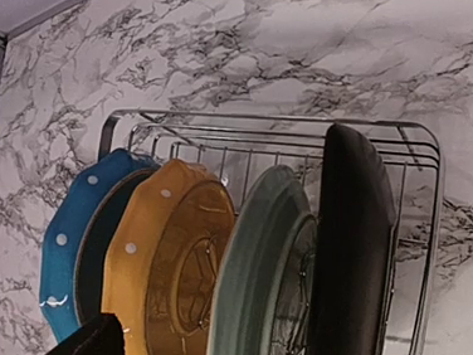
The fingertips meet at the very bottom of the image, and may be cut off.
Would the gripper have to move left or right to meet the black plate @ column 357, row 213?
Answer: right
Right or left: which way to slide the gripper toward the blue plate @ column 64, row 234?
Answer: left
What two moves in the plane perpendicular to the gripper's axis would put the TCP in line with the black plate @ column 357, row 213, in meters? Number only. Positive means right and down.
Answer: 0.021, 0.025
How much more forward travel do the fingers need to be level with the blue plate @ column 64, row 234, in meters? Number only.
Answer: 0.139
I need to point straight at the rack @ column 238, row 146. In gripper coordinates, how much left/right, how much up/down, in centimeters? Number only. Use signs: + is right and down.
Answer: -6.7, 13.5
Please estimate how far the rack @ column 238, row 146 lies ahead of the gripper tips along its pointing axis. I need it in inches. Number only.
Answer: 12.9
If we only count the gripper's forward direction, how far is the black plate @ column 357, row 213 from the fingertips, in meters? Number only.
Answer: 0.080
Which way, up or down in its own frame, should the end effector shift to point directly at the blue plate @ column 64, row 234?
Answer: down
